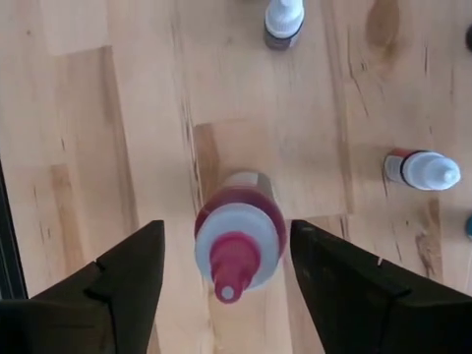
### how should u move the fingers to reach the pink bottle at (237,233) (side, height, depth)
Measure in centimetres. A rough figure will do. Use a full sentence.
In the end effector's own frame, reaching the pink bottle at (237,233) takes a move of 0 centimetres right, 1 centimetre up and 1 centimetre back.

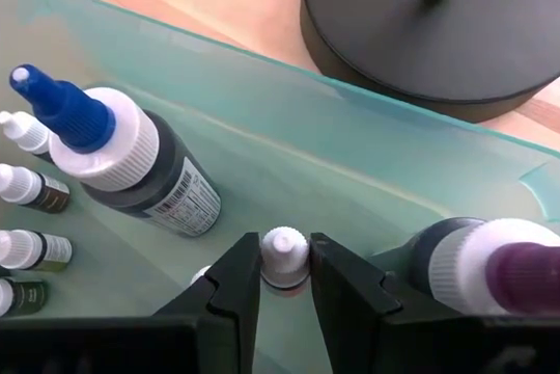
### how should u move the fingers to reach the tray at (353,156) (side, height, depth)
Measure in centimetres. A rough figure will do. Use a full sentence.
In the end effector's own frame, reaching the tray at (353,156) takes a move of 4 centimetres right, 1 centimetre up and 8 centimetres forward.

